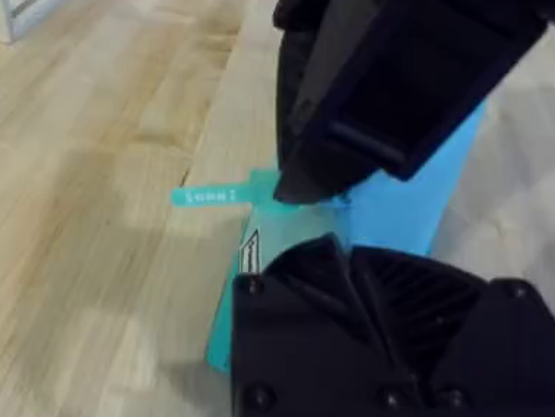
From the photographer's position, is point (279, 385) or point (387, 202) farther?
point (387, 202)

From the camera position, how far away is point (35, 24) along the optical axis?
48.6 cm

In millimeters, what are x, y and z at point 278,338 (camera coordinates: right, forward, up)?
(0, 131, -32)

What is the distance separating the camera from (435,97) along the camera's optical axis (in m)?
0.144

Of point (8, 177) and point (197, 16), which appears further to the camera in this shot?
point (197, 16)

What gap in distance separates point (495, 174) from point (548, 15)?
1.049 ft

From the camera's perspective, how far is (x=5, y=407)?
219 millimetres

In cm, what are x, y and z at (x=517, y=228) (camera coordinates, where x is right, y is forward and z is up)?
(16.4, 38.5, -1.4)

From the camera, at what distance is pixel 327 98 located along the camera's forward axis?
142 mm

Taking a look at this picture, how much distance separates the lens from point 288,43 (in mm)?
204

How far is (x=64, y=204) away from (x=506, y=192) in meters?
0.316

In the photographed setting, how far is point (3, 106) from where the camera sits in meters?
0.385

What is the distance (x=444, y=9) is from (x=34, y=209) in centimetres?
26.4

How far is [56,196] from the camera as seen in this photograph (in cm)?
32.4

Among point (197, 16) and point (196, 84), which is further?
point (197, 16)

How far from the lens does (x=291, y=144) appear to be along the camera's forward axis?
6.73 inches

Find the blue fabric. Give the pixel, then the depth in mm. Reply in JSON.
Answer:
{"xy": [403, 212], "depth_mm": 264}
